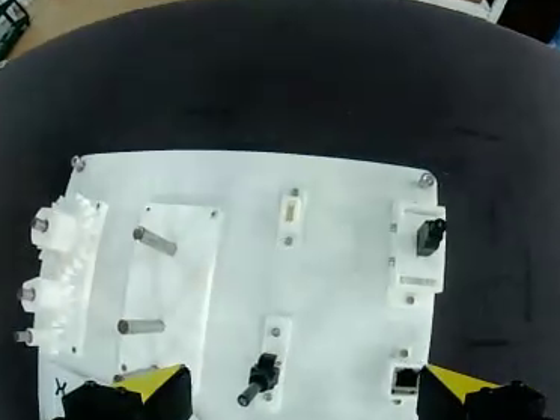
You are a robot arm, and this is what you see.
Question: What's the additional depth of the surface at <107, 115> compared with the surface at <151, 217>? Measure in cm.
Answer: 5.9

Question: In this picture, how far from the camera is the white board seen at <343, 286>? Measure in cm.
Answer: 18.4

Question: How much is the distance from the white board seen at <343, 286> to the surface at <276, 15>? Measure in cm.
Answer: 27.0

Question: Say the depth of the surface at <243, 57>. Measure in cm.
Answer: 26.6

